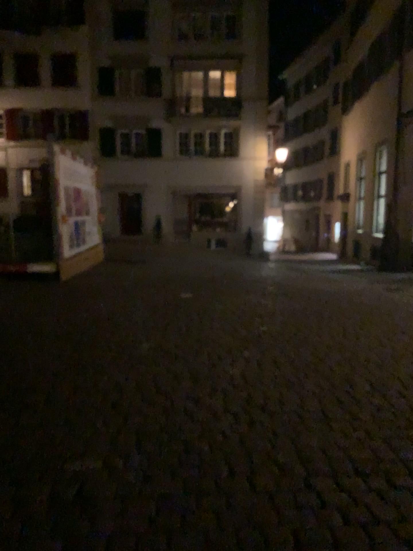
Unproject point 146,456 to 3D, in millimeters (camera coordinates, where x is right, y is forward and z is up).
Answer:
(-335, 2619, -1054)

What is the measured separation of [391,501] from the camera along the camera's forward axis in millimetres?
2258

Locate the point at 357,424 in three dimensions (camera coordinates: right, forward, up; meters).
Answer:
(1.00, 3.06, -1.02)

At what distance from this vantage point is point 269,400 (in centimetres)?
341

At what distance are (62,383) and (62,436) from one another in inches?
34.4

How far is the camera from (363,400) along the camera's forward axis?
3.44m

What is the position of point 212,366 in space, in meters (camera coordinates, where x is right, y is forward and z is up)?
(0.07, 4.14, -0.86)

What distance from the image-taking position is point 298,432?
2.93 meters

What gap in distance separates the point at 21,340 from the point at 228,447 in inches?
108

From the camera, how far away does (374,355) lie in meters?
4.48

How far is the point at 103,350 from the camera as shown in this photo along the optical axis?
14.5ft

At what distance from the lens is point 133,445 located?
2729 mm

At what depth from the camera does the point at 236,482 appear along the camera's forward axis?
238 centimetres

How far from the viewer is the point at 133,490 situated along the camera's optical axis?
2.28 meters

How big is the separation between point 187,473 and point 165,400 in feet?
3.09
